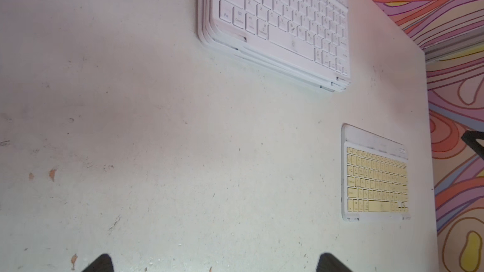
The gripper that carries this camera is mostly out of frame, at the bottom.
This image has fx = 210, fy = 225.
From the fingertips, how far forward (along the gripper axis) is the yellow-keyed keypad? Use meters.
0.261 meters or so.
gripper has to go left to reach the yellow-keyed keypad? Answer yes or no.
No
